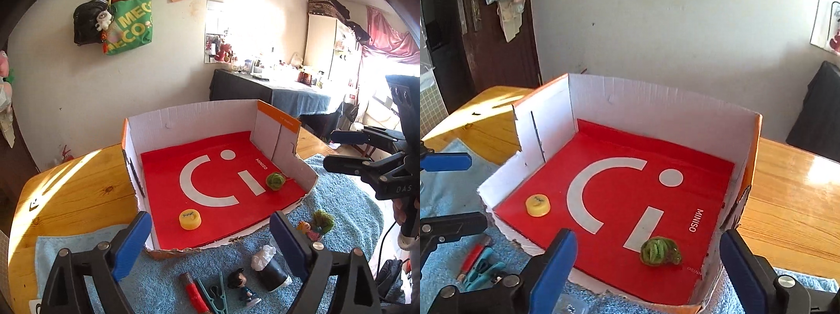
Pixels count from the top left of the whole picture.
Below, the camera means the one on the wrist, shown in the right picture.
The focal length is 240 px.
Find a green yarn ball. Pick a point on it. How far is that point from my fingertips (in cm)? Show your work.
Where the fingertips would meet: at (648, 236), depth ≈ 12.9 cm
Green yarn ball: at (660, 251), depth ≈ 20.7 cm
Forward = object depth - fingertip depth = 20.7 - 12.9 = 7.8 cm
Right of the fingertips ≈ 1.1 cm
Down from the fingertips ≈ 3.7 cm
Straight-line distance = √(forward² + right² + down²) = √(7.8² + 1.1² + 3.7²) = 8.7 cm
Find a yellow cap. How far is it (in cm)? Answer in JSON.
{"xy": [538, 205], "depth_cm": 25.9}
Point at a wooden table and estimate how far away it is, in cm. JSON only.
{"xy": [804, 202], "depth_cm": 29.6}
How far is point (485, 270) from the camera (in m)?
0.201
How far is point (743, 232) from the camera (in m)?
0.265
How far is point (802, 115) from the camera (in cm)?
106.5
